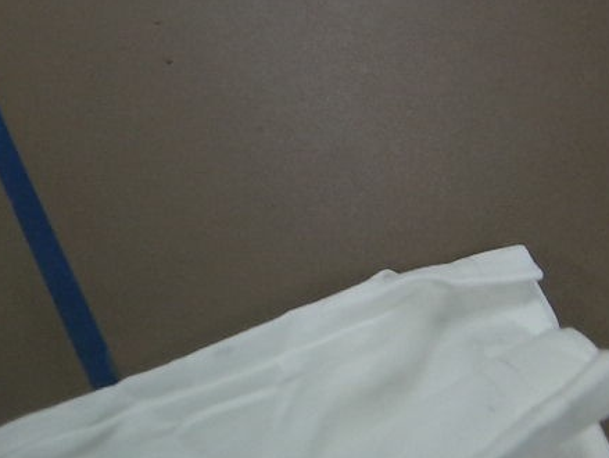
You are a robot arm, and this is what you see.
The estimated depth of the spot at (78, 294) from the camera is 232 mm.
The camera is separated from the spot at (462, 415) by 194 mm.
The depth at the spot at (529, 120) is 237 mm.
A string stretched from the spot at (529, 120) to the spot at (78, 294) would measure 177 mm.
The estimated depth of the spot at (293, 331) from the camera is 217 mm.
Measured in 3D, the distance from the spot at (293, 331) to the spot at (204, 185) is 66 mm.
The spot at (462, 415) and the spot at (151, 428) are 98 mm apart.
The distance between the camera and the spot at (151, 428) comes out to 211 mm.
